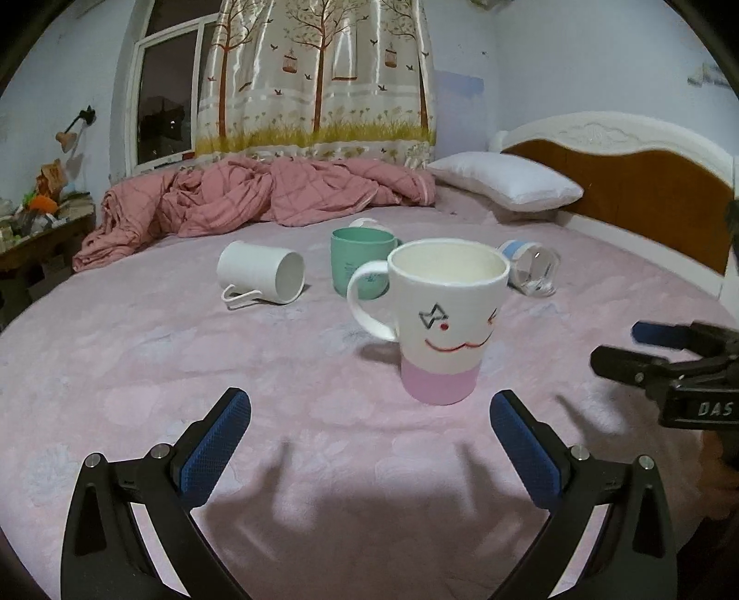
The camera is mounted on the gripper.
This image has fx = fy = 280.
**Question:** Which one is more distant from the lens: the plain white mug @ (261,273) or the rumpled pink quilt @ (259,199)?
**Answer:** The rumpled pink quilt

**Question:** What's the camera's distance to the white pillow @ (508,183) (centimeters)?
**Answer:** ~79.7 cm

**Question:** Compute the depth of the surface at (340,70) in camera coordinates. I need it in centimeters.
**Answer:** ~100.2 cm

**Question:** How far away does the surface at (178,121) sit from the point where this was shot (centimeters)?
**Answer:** ~106.7 cm

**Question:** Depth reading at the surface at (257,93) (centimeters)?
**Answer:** ~95.9 cm

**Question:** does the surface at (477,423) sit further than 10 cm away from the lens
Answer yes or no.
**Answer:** Yes

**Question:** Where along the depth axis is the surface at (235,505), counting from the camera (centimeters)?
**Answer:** ~11.6 cm

